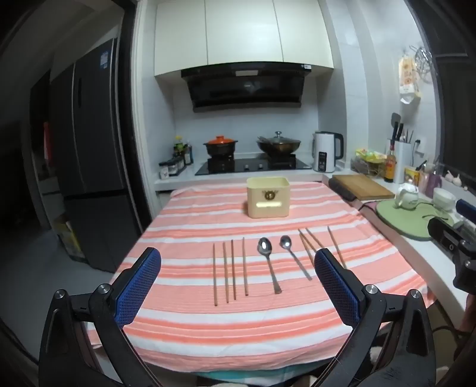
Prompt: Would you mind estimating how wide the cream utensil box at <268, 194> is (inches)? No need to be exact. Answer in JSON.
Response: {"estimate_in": 6}

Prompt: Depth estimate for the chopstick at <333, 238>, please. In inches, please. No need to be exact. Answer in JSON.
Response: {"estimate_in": 21}

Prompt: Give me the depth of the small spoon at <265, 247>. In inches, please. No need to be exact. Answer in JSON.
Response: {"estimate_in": 20}

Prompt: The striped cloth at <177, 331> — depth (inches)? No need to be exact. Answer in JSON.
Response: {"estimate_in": 11}

